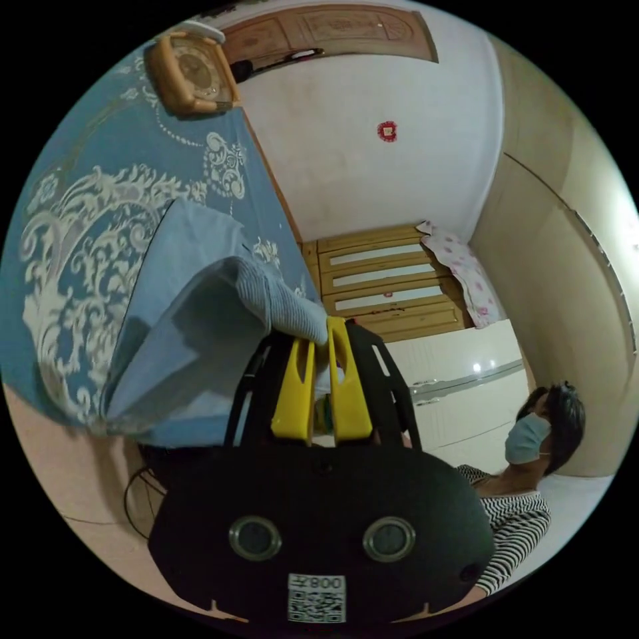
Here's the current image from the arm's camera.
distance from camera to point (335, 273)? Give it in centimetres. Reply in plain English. From where the picture was taken, point (335, 273) is about 254.7 cm away.
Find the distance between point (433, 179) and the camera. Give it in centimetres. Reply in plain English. The camera is separated from point (433, 179) by 182.7 cm.
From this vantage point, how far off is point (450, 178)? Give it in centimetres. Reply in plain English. Along the camera's viewing axis, point (450, 178) is 175.0 cm out.
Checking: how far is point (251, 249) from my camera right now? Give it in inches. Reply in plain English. Point (251, 249) is at a depth of 21.3 in.
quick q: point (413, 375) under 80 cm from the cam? Nope
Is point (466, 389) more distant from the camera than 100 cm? Yep
